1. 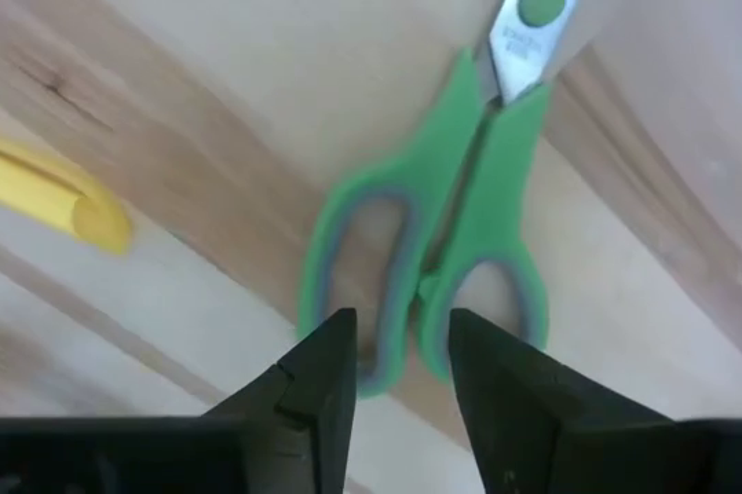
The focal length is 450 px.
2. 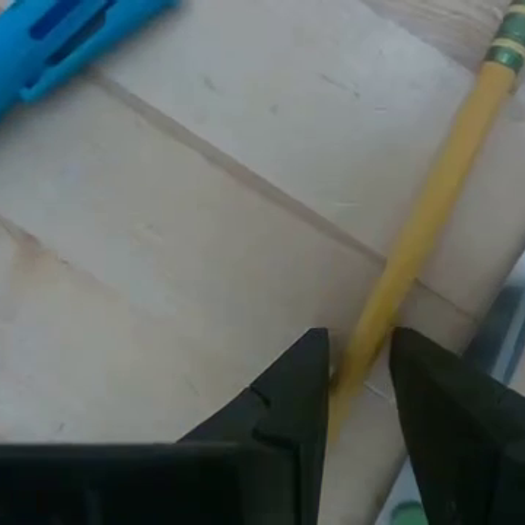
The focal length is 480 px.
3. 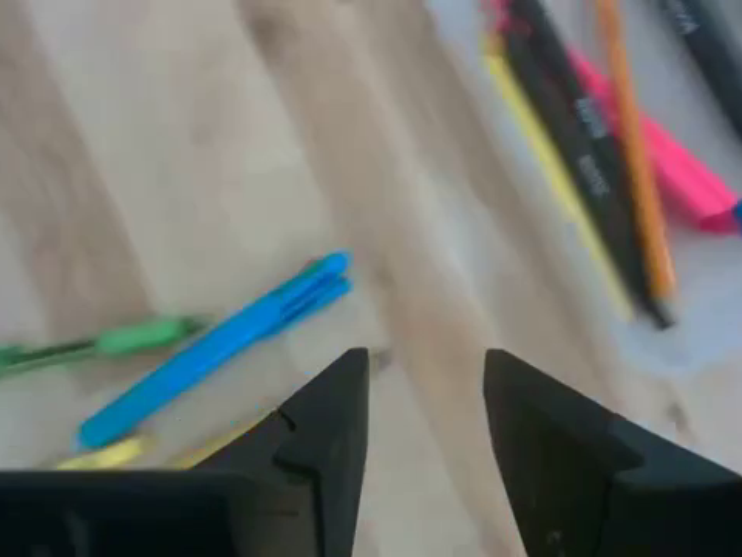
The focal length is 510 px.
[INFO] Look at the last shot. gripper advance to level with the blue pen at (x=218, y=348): 9 cm
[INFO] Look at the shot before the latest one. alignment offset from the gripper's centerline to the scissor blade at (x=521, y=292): right 3 cm, up 1 cm
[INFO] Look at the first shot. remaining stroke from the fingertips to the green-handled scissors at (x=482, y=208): 3 cm
